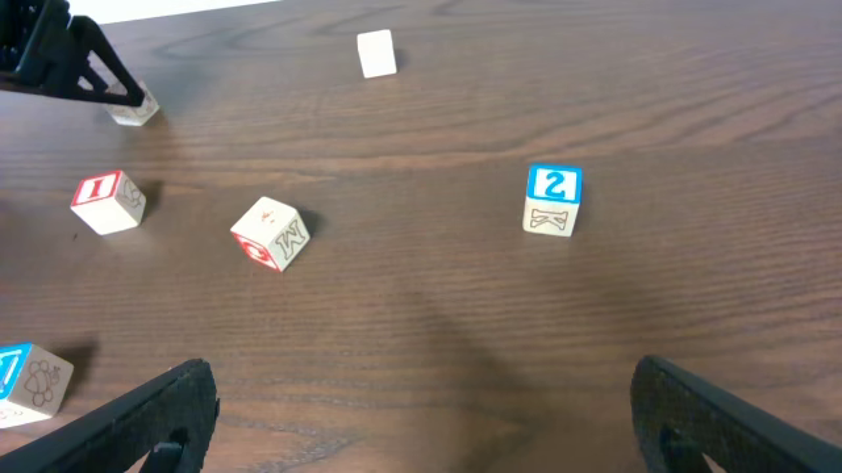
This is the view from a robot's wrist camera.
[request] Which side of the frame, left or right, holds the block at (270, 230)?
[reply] left
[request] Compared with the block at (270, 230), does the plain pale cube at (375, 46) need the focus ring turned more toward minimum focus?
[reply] no
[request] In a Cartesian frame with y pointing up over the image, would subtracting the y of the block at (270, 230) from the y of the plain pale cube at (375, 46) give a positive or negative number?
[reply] positive
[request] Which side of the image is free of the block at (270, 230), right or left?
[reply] right
